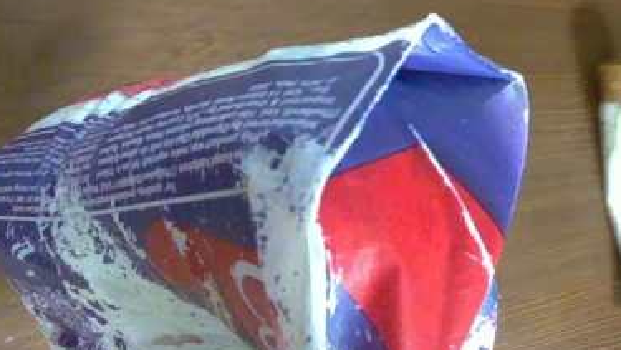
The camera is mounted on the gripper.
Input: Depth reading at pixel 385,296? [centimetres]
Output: About 6.9 centimetres
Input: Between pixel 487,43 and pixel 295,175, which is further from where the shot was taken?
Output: Pixel 487,43
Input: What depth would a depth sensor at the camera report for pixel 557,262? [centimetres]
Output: About 37.5 centimetres
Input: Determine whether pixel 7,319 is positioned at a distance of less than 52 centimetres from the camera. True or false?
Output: True
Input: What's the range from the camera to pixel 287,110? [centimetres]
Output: About 7.5 centimetres
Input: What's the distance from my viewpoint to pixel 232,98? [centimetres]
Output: About 8.4 centimetres
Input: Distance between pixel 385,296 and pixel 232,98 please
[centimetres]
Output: About 3.8 centimetres
